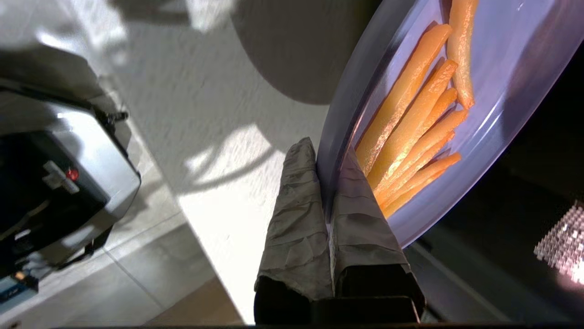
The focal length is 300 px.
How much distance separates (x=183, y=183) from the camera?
0.212 meters

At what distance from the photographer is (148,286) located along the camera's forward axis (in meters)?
1.381

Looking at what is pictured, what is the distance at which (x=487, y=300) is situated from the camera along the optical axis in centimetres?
22.3

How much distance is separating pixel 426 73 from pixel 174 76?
13.3cm

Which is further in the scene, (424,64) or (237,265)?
(237,265)

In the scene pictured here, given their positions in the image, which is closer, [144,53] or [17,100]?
[144,53]

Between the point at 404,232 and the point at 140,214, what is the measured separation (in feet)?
3.800

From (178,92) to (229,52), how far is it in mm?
39

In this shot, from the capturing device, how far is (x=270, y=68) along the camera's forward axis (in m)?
0.202

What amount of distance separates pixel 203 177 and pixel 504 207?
24.9cm

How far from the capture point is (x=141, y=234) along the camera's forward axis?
1.213 m

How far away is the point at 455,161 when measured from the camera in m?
0.213

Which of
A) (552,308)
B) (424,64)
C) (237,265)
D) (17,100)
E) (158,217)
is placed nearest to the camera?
(424,64)

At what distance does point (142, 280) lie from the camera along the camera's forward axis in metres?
1.343

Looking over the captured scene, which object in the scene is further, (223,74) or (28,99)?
(28,99)

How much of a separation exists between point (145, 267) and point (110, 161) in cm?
73.6

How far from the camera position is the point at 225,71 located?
184 mm

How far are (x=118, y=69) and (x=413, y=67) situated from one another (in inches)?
5.61

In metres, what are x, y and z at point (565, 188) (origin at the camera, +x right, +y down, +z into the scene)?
(0.229, 0.015, 0.249)

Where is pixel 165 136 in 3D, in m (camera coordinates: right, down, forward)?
(-0.079, -0.021, 0.184)

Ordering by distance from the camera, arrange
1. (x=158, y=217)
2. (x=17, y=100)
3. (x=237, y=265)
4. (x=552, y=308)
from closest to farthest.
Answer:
(x=552, y=308), (x=237, y=265), (x=17, y=100), (x=158, y=217)

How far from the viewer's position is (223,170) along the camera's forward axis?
22.7 cm

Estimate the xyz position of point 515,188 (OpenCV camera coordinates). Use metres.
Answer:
(0.197, 0.017, 0.261)
